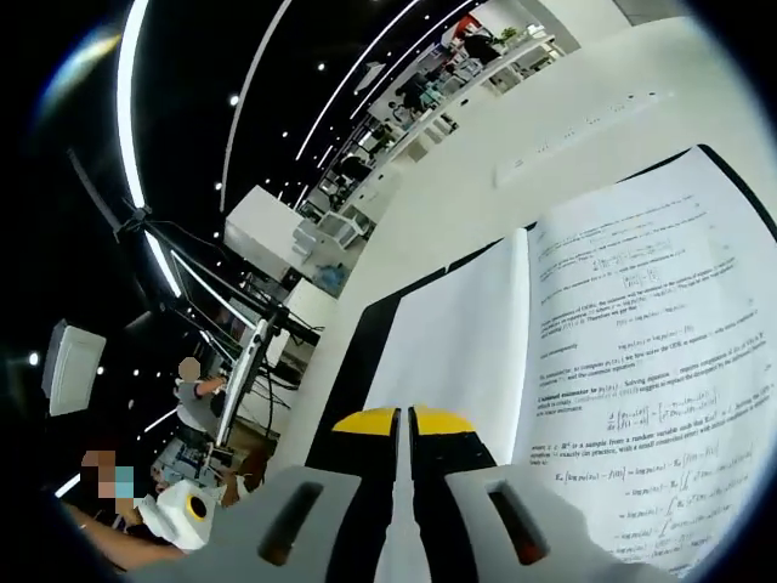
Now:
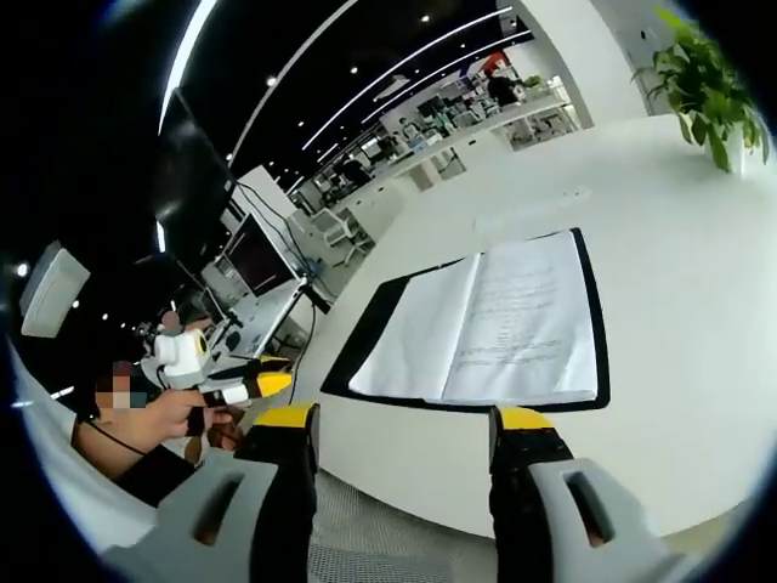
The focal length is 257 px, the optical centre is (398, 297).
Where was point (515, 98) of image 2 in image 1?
[496, 54]
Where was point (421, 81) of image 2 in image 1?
[398, 64]
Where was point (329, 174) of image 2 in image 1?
[333, 177]
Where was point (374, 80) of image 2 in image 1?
[347, 73]
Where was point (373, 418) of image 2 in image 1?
out of view
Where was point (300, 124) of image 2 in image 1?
[284, 135]
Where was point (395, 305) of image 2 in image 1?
[378, 359]
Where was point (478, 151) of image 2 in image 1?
[472, 106]
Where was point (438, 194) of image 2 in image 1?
[436, 158]
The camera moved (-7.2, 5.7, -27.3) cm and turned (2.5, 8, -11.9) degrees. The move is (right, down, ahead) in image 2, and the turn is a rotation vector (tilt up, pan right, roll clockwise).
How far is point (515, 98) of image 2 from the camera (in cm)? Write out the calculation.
Same point in image 1: (496, 54)
Lens distortion: too large to triangulate
Depth ≈ 304.8 cm
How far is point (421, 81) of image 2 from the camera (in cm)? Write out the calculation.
Same point in image 1: (398, 64)
Lens distortion: too large to triangulate
Depth ≈ 440.8 cm
